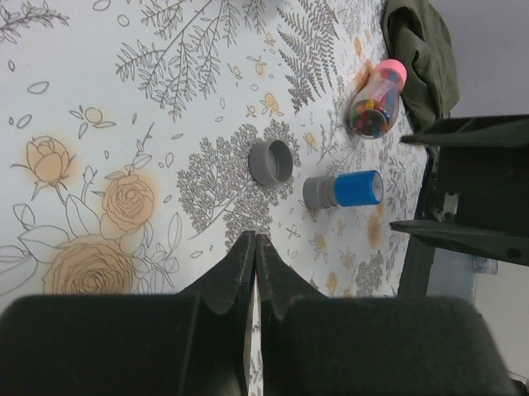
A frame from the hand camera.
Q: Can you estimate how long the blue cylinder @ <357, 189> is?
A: 38mm
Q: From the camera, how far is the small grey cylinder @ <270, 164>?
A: 240mm
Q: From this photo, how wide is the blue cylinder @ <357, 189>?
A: 25mm
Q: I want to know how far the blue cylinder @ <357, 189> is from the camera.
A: 249mm
